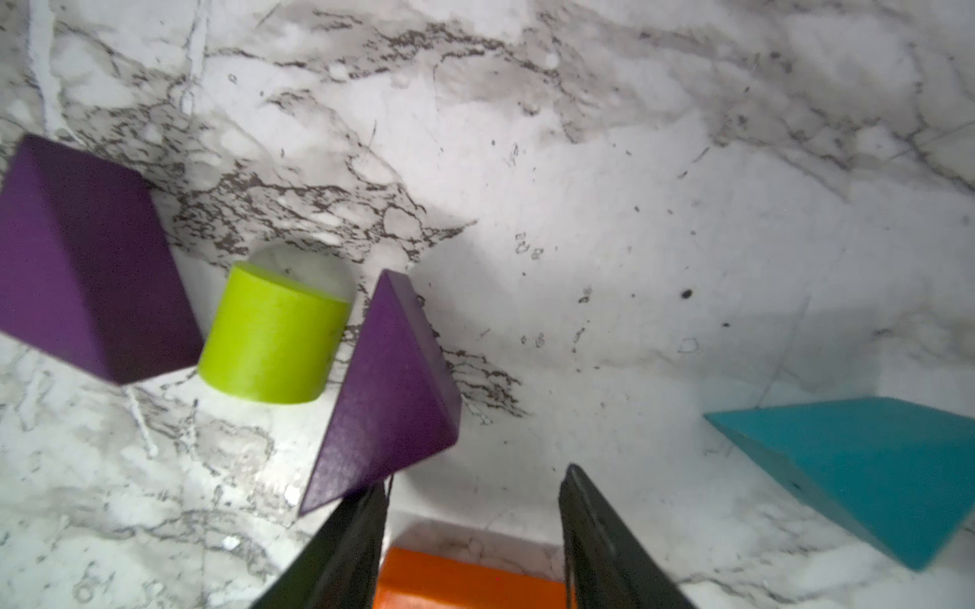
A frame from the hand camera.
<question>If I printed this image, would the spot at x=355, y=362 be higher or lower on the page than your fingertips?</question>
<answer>higher</answer>
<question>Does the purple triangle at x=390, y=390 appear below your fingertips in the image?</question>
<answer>no</answer>
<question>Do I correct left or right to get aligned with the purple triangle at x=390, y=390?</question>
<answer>left</answer>
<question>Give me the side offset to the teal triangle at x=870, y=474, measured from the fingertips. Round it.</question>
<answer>right by 9 cm</answer>
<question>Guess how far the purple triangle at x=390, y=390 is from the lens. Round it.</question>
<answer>8 cm</answer>
